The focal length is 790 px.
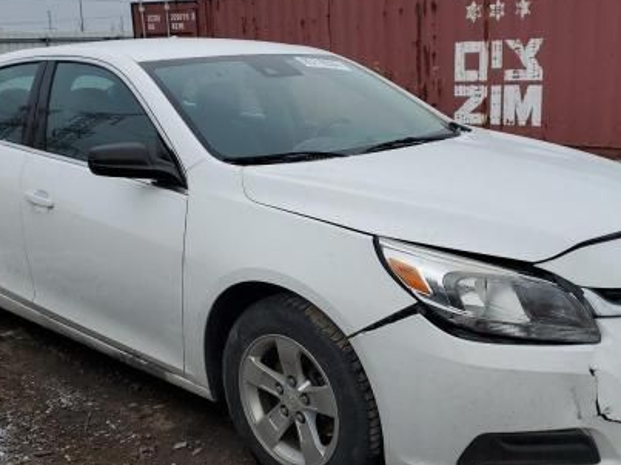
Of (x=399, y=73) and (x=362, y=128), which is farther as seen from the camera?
(x=399, y=73)

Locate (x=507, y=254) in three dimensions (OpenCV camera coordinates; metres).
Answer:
(0.57, 0.06, 2.26)

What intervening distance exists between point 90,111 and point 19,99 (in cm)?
64

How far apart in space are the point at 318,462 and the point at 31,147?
209 centimetres

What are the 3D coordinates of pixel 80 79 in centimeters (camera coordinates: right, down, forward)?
(-103, -69, 364)

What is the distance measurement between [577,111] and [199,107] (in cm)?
756

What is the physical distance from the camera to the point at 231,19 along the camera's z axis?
1398cm

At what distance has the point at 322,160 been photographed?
9.72 ft

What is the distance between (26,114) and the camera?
3846mm

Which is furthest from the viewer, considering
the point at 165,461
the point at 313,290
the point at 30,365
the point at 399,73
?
the point at 399,73

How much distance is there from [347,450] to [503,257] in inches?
30.6

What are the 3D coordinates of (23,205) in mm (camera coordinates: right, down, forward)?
(-1303, -120, 3650)

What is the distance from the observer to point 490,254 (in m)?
2.27

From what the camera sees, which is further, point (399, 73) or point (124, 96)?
point (399, 73)

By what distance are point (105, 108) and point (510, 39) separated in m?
7.81

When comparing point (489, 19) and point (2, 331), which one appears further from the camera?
point (489, 19)

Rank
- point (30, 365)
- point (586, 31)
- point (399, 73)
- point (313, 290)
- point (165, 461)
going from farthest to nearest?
point (399, 73), point (586, 31), point (30, 365), point (165, 461), point (313, 290)

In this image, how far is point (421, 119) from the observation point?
3773mm

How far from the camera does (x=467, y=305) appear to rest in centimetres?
223

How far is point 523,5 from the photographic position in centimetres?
996

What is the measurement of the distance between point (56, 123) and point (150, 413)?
4.53 feet

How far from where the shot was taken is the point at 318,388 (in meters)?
2.53

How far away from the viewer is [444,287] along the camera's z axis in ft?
7.39
